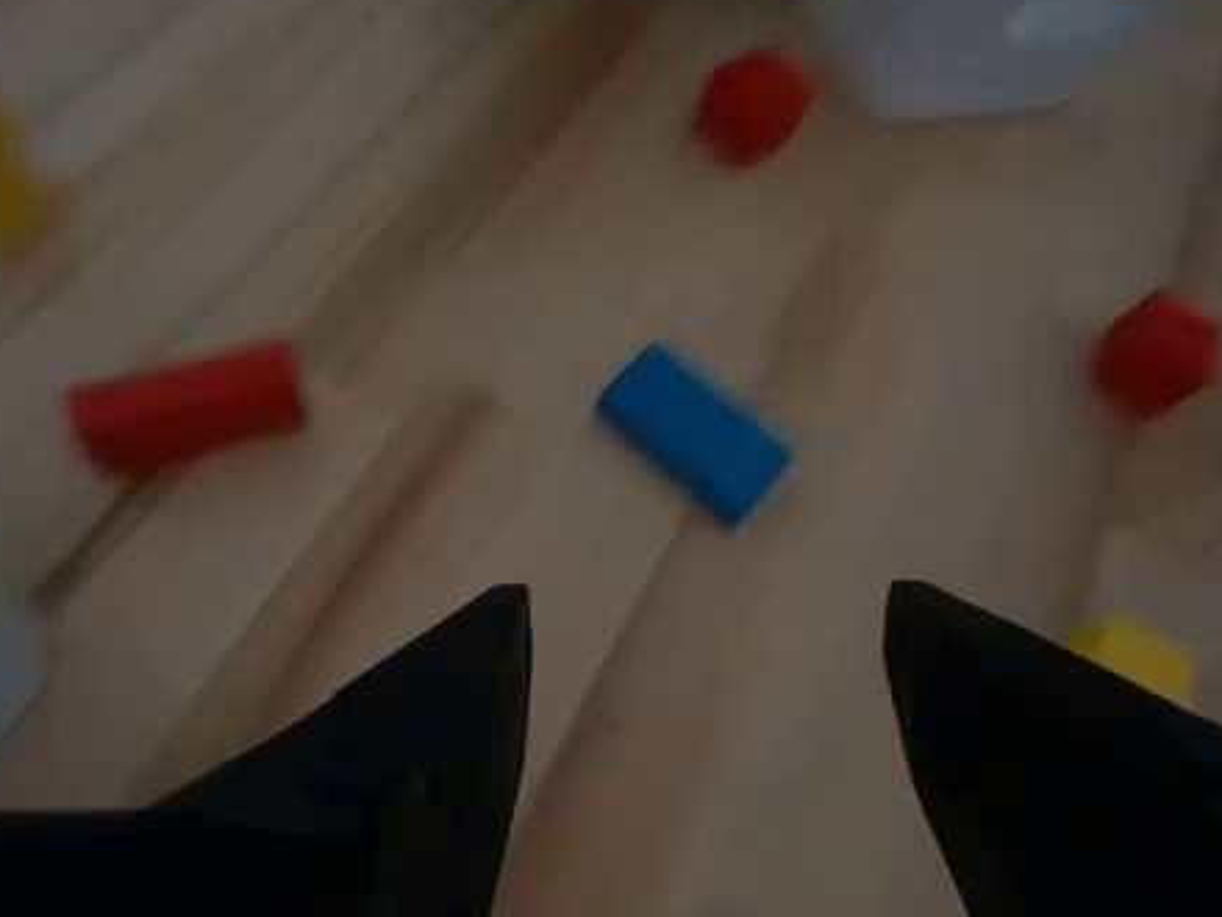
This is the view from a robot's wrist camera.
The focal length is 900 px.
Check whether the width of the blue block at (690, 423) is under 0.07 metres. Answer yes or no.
Yes
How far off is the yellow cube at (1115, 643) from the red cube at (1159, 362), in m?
My estimate is 0.120 metres.
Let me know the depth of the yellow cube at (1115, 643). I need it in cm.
27.3 centimetres or so.
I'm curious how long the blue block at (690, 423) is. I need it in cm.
Around 6.0 centimetres long.
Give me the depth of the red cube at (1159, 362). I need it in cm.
It's 33.2 centimetres away.
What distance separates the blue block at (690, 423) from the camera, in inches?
About 11.4 inches from the camera.
